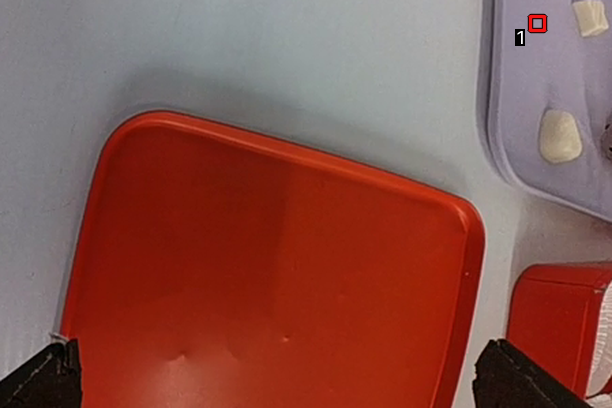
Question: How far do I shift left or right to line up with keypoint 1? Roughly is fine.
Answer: Right 171 mm.

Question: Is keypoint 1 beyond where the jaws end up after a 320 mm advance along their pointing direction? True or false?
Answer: False.

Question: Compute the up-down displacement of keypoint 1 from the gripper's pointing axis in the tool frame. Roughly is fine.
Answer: Up 41 mm.

